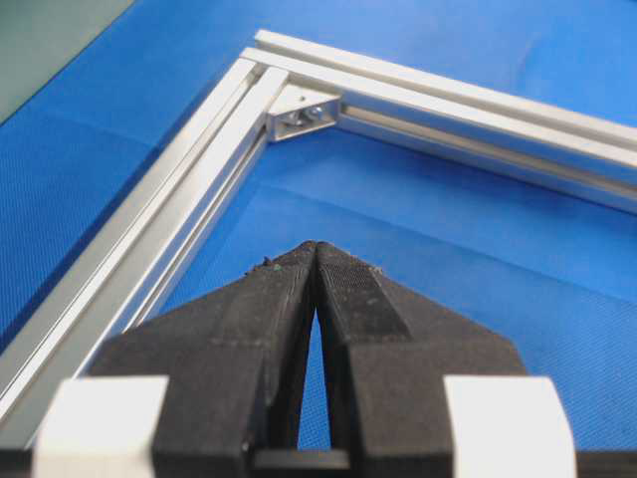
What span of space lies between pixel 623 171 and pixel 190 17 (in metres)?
0.262

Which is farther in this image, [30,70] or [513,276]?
[30,70]

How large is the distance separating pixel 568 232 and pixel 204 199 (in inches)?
6.49

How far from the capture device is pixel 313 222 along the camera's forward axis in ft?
0.941

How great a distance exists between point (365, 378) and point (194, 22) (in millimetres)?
360

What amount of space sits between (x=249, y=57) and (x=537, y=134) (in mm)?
147

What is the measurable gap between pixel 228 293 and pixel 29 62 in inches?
12.11

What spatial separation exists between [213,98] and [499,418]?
26.8cm

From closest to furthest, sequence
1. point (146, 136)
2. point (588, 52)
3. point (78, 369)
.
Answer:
point (78, 369)
point (146, 136)
point (588, 52)

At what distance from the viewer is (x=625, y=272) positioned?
27.6cm

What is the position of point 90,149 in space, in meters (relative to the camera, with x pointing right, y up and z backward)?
(-0.107, 0.042, -0.312)

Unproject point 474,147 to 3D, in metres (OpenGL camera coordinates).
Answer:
(0.080, 0.042, -0.304)

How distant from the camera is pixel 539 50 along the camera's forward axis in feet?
1.256

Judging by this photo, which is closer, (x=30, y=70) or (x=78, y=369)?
(x=78, y=369)

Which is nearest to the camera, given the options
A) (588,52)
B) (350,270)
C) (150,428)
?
(150,428)

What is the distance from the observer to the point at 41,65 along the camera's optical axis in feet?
1.151

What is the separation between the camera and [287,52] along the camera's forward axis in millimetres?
328

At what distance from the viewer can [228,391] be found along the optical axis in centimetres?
6.4

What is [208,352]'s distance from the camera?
7.0cm

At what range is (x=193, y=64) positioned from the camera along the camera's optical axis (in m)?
0.360

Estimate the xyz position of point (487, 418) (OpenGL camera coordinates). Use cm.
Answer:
(1.7, -1.8, -6.1)

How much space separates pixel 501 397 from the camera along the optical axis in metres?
0.063

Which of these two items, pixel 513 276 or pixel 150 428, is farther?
pixel 513 276
